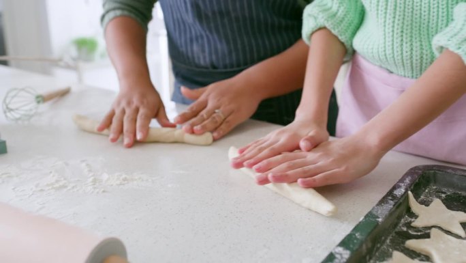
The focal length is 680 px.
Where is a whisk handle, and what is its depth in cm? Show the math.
Position in the image: (52, 95)
Endpoints: (36, 100), (70, 89)
Apparent span = √((70 − 36)² + (100 − 89)²) = 36 px
Real span ≈ 8.2 cm
Depth = focal length × real span ÷ apparent span = 680 × 8.2 ÷ 36 = 154.9 cm
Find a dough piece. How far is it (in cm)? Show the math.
Position in the image: (152, 133)
Endpoints: (74, 122), (212, 141)
Apparent span = √((212 − 74)² + (141 − 122)²) = 139 px
Real span ≈ 26.0 cm
Depth = focal length × real span ÷ apparent span = 680 × 26.0 ÷ 139 = 127.2 cm
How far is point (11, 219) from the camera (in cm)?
84.7
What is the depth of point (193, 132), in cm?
127.1
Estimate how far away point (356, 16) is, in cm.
125.3
